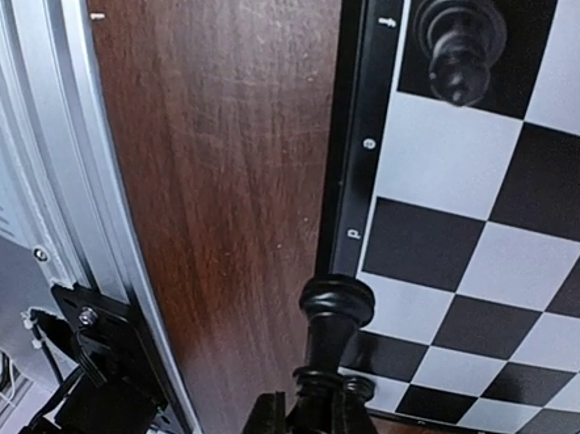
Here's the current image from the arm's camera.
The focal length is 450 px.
[request] Distance from camera to the glossy black chessman seen at (x=327, y=344): does it exceed 7.3 cm?
[reply] yes
[request] Camera distance of the chessboard seen at (x=530, y=193), in cm?
[reply] 10.3
[request] farther from camera: the spot at pixel (x=432, y=425) than the spot at pixel (x=227, y=30)?
[reply] yes
[request] what is distance of the spot at pixel (x=415, y=41) to the camera
Answer in cm.
[reply] 8.9
